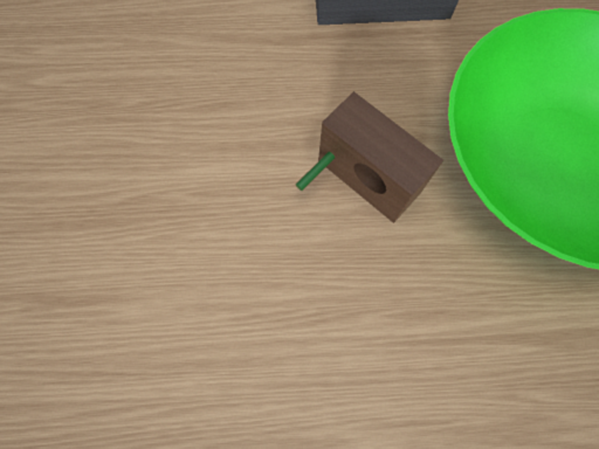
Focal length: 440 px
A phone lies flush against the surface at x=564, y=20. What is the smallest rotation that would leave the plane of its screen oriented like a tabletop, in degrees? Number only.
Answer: 62
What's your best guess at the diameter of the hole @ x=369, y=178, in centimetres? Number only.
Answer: 2.4
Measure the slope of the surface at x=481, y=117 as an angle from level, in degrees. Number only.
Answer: 35
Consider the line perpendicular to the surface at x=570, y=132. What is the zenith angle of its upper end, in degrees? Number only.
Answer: 0
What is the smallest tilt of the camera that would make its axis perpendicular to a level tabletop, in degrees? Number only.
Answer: 18
